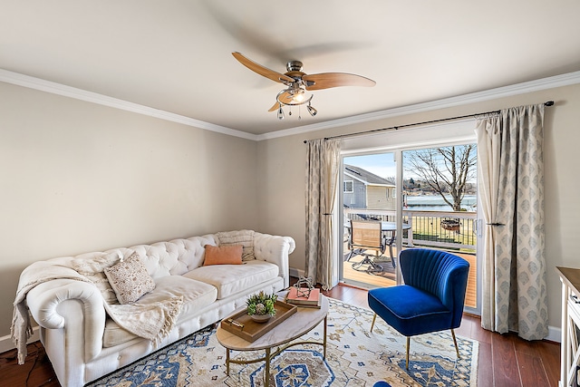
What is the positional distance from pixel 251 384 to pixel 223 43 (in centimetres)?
254

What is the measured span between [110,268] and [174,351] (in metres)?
0.99

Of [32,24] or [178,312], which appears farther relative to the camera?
[178,312]

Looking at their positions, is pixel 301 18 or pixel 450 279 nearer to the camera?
pixel 301 18

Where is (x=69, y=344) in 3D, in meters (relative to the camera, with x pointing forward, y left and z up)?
(1.79, 1.51, -1.04)

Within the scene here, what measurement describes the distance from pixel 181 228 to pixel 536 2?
4.07 metres

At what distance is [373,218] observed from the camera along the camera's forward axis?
151 inches

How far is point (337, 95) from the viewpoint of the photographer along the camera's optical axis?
9.69ft

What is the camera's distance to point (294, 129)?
4.37 metres

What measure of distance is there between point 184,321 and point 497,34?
341 centimetres

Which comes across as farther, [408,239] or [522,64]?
[408,239]

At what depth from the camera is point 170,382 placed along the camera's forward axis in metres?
1.97

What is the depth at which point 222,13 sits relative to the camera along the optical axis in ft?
5.29

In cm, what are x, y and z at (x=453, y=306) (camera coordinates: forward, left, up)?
(218, -136, -94)

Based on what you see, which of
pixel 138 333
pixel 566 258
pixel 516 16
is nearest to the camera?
pixel 516 16

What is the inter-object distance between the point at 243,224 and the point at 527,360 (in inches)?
152

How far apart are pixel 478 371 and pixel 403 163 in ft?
7.70

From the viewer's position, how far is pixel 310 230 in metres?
4.08

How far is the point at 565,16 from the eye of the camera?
1.64 m

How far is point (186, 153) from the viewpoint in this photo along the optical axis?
3.81 meters

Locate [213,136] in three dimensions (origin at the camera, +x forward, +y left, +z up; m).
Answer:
(4.18, 1.22, 0.91)

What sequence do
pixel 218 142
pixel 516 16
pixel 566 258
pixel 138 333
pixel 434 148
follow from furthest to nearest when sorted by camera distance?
pixel 218 142
pixel 434 148
pixel 566 258
pixel 138 333
pixel 516 16

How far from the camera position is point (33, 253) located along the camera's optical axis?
2525mm
